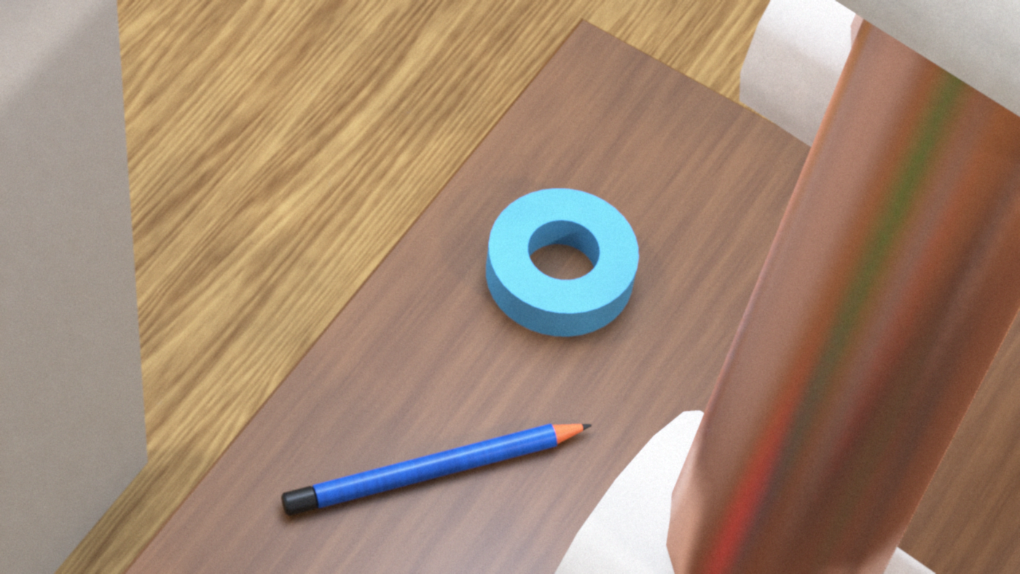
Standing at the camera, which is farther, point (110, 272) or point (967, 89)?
point (110, 272)

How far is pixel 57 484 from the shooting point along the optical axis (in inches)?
71.93

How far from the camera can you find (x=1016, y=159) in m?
0.725

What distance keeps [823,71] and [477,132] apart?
1.269 meters

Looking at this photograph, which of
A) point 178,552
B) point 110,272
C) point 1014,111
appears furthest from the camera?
point 110,272

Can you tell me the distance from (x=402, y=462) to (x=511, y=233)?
0.121m

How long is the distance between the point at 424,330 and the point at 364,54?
1.052m

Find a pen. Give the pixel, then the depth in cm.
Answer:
[427, 468], 111.6 cm

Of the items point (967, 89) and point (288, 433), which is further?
point (288, 433)

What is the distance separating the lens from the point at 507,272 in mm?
1162

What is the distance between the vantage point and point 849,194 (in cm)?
75.9

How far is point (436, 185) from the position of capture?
212.5 cm

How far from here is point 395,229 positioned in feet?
6.886

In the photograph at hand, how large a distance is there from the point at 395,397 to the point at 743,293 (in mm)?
166

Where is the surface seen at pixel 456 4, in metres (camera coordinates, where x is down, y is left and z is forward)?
(-0.237, 0.045, 2.229)

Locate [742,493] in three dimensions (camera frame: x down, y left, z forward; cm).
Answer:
(6.6, -7.4, 85.2)

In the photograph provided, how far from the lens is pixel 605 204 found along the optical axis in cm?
118.6

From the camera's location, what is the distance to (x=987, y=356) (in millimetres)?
800
